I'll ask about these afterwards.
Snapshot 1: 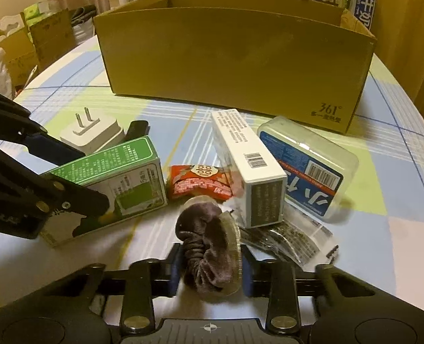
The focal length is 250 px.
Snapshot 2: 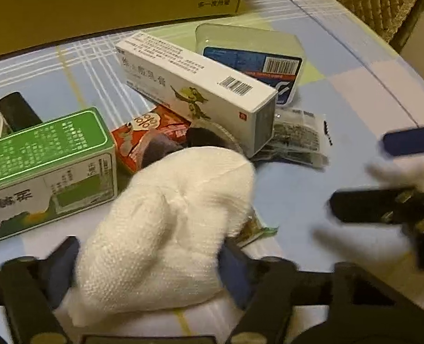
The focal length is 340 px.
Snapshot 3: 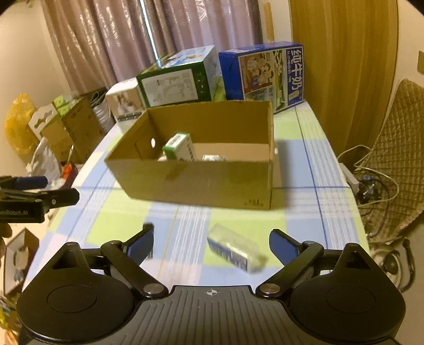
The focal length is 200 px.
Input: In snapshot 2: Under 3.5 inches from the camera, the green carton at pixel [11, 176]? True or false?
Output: false
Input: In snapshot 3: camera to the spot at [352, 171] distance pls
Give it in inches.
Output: 33.6
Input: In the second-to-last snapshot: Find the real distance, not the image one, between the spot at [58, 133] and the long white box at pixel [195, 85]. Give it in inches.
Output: 3.5
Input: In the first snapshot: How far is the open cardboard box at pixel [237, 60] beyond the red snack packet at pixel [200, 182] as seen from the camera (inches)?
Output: 2.0
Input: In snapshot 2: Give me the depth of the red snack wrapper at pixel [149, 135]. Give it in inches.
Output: 8.3
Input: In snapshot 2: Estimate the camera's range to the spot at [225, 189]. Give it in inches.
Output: 6.1
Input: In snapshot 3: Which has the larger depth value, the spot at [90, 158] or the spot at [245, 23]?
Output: spot at [245, 23]
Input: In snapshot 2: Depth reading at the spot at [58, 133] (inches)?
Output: 6.4
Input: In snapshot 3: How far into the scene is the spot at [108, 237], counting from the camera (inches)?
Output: 15.8
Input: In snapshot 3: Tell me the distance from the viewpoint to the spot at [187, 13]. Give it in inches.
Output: 41.1
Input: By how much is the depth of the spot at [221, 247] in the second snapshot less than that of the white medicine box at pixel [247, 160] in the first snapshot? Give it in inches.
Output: 1.0
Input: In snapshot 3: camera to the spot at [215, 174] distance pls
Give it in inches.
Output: 13.0
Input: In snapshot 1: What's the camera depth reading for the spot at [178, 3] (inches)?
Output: 16.1
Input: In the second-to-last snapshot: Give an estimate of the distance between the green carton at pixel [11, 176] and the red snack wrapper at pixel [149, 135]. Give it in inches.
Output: 3.6
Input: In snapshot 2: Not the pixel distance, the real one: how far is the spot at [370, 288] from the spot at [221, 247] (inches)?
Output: 2.7
